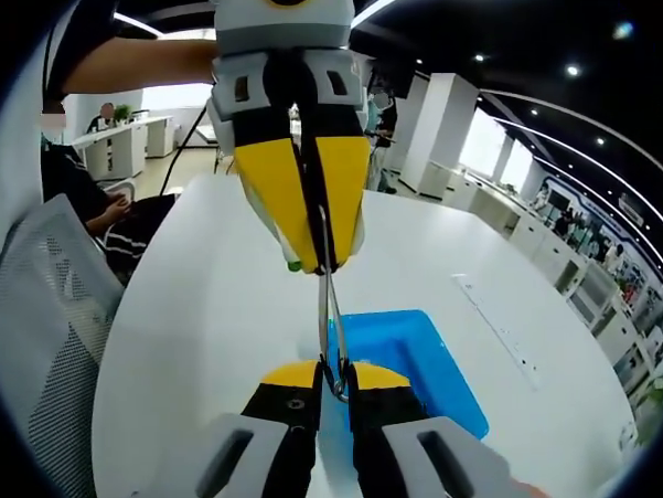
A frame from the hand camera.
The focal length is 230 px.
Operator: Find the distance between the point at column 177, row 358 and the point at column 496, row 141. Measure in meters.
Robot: 6.035 meters
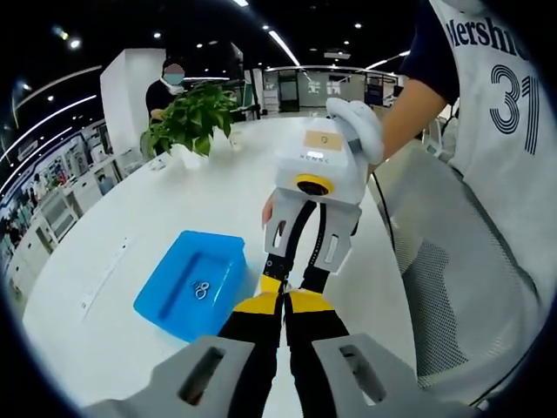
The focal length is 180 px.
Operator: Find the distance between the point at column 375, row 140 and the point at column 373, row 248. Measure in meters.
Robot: 0.237 meters
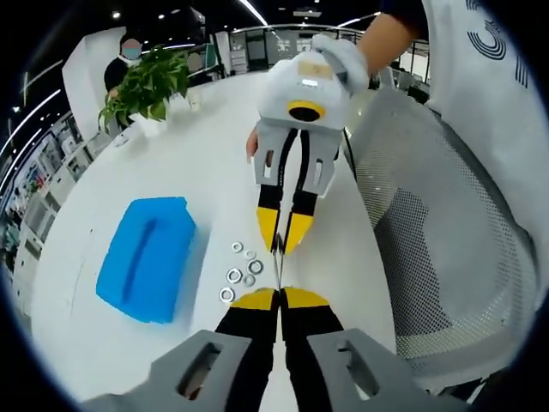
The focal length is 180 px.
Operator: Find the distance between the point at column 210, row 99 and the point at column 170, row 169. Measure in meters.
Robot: 0.642 meters
